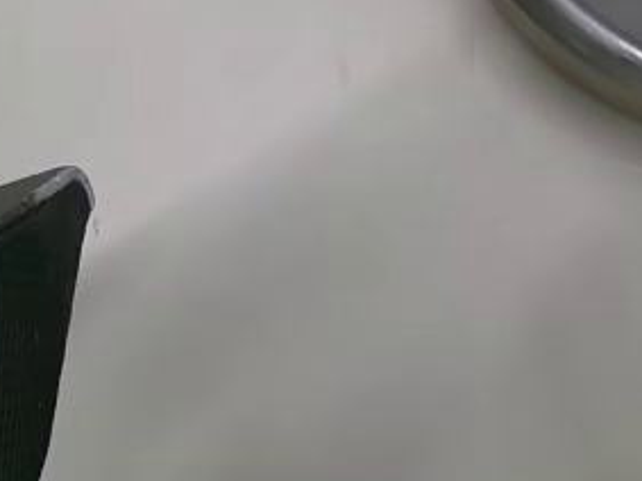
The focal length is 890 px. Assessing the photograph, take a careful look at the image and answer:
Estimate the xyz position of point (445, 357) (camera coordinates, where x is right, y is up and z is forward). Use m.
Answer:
(0.019, -0.018, 0.139)

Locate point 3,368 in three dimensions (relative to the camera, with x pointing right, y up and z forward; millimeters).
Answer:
(-27, -11, 76)

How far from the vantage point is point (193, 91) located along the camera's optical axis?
6.11 inches

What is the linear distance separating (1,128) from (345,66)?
0.201 ft

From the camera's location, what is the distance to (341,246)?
147 millimetres

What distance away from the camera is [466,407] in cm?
13.5

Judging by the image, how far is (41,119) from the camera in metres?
0.153

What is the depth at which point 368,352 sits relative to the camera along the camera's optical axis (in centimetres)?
13.9

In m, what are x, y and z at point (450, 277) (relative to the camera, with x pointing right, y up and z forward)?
(0.021, -0.006, 0.144)

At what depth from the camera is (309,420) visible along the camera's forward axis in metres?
0.134

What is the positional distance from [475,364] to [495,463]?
0.015 meters

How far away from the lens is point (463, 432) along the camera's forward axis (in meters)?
0.133

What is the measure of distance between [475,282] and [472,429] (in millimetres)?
24

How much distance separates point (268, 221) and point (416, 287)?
0.027m

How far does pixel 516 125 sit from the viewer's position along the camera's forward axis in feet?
0.504

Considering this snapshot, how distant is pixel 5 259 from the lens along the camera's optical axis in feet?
0.253
